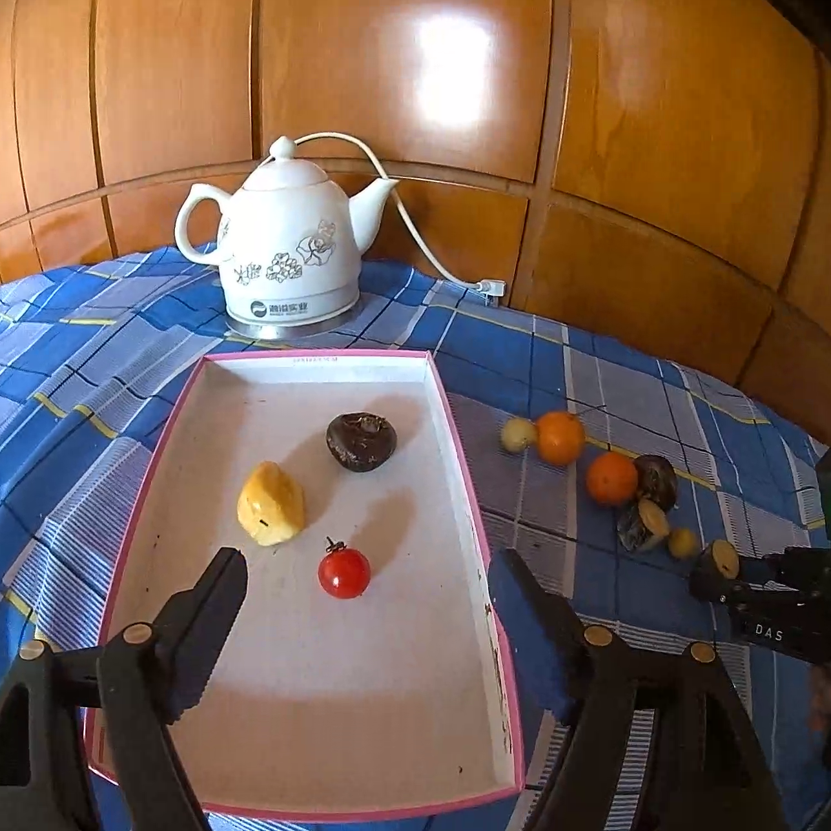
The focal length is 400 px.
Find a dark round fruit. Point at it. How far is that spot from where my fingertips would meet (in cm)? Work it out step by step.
Where the fingertips would meet: at (365, 549), depth ≈ 13.1 cm
Dark round fruit: at (360, 440), depth ≈ 24.5 cm
Ahead = object depth − fingertip depth = 24.5 − 13.1 = 11.4 cm
Right of the fingertips ≈ -0.3 cm
Down from the fingertips ≈ -3.8 cm
Total distance = √(ahead² + right² + down²) = √(11.4² + (-0.3)² + (-3.8)²) = 12.0 cm
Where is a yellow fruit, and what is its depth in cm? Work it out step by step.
Location: (270, 504)
Edge pixels: (244, 483), (298, 531)
Span in the image = √((298 − 244)² + (531 − 483)²) = 72 px
True span ≈ 3.9 cm
Depth = focal length × true span / span in the image = 400 × 3.9 / 72 = 21.7 cm
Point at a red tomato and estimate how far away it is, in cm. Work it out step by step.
Location: (342, 568)
Edge pixels: (319, 563), (369, 580)
Span in the image = √((369 − 319)² + (580 − 563)²) = 53 px
True span ≈ 2.6 cm
Depth = focal length × true span / span in the image = 400 × 2.6 / 53 = 19.6 cm
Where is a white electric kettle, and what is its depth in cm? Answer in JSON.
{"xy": [296, 239], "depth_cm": 31.5}
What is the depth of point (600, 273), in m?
0.41
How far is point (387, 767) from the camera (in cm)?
13.4
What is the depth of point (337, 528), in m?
0.23
